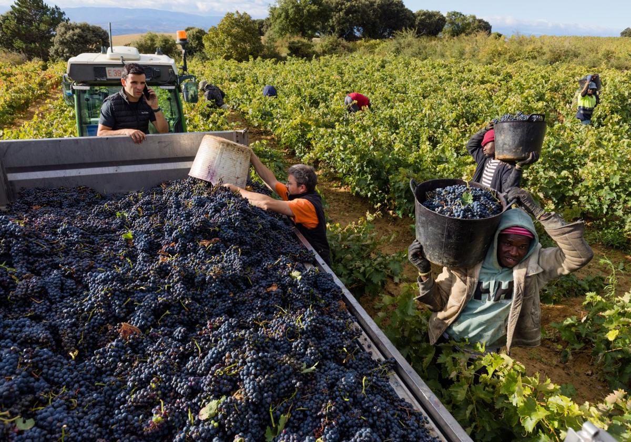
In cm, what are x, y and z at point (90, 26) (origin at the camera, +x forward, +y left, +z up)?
(3700, 2214, 1914)

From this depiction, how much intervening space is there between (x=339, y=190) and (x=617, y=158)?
483 centimetres

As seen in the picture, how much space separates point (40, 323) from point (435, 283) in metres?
2.37

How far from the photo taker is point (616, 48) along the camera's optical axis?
1079 inches

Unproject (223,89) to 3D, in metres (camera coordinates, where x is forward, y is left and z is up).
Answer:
(16.48, 4.03, 5.78)

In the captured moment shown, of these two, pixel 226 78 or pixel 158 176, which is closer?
pixel 158 176

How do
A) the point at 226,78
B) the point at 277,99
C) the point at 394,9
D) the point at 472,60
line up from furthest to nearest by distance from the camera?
the point at 394,9, the point at 472,60, the point at 226,78, the point at 277,99

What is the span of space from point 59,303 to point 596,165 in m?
7.52

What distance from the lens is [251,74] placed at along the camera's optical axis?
18828mm

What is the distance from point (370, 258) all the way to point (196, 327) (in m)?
2.54

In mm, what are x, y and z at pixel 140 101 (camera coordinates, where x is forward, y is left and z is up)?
(4492, 2091, 1424)

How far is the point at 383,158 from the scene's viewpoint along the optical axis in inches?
272

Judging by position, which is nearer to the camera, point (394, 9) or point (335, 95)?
point (335, 95)

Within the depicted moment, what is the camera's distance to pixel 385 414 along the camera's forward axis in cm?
160

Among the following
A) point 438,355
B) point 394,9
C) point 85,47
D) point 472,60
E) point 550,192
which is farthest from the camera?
point 394,9

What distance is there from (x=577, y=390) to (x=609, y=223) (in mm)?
3816

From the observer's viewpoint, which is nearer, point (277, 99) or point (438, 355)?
point (438, 355)

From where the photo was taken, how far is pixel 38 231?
102 inches

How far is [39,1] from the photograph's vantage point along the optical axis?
42750 mm

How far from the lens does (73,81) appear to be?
185 inches

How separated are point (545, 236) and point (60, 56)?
147ft

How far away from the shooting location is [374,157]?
22.5ft

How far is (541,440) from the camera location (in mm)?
1772
